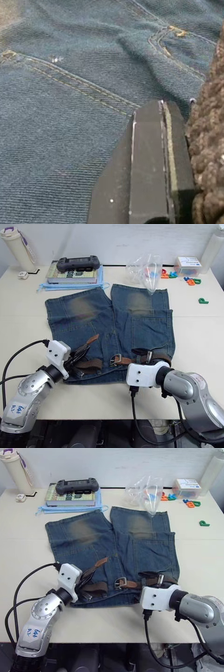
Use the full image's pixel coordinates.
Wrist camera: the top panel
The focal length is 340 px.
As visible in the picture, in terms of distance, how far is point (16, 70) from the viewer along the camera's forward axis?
0.705 feet

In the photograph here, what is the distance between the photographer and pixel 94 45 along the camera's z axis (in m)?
0.225

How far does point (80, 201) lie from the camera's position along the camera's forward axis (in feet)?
0.481

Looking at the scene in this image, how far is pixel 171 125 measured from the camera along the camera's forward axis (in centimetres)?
7.1

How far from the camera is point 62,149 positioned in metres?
0.169

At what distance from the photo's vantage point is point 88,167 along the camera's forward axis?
158 mm

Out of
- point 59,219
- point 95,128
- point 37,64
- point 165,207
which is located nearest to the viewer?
point 165,207

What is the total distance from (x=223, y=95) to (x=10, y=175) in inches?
4.84

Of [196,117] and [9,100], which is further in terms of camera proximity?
[9,100]

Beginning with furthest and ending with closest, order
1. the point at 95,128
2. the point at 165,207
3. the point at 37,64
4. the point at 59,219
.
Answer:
the point at 37,64, the point at 95,128, the point at 59,219, the point at 165,207

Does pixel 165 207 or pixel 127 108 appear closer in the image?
pixel 165 207

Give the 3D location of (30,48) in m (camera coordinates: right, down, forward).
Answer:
(-0.054, -0.043, 0.233)

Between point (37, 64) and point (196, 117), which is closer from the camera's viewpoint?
point (196, 117)

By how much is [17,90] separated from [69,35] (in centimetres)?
6.1

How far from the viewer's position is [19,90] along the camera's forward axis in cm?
20.2

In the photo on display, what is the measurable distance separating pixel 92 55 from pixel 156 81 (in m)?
0.050

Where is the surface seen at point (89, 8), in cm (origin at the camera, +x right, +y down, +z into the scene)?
(-1.7, -7.9, 25.9)

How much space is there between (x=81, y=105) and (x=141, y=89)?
3.4cm

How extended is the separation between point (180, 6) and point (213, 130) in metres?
0.200

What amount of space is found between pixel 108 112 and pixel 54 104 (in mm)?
31

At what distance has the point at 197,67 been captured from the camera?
0.188 meters

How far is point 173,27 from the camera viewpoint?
0.750 feet

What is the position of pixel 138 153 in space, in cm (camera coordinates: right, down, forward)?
(0.5, 0.8, 6.7)
